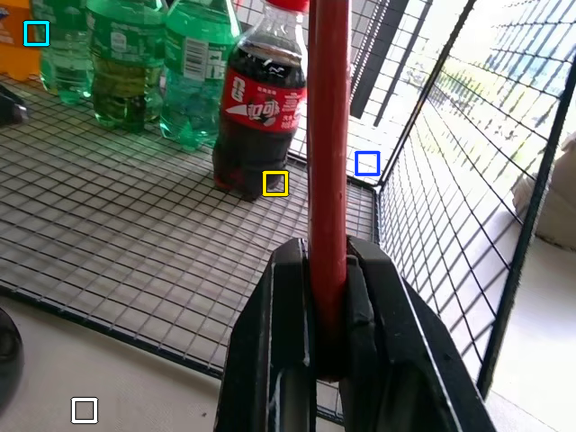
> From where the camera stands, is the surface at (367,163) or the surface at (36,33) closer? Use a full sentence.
Comparing the surface at (367,163) with the surface at (36,33), the nearer to the camera is the surface at (36,33).
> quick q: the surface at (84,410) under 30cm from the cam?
Yes
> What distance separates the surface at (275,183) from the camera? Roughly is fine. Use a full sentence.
Along the camera's viewing axis, the surface at (275,183) is 30cm out.
